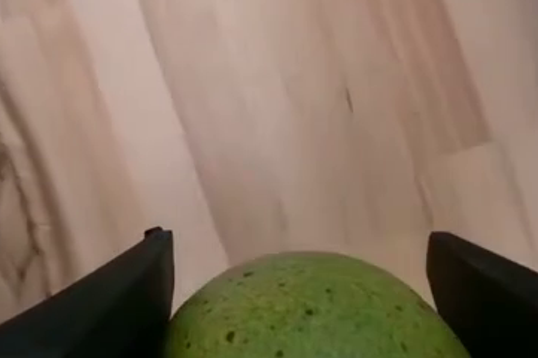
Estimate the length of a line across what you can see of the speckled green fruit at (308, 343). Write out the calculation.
Actual size ≈ 5.0 cm
Edge pixels: (166, 343), (459, 343)
Size in the image = 459 − 166 = 293 px
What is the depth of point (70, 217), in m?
0.171
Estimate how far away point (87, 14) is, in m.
0.165
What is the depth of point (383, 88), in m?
0.154
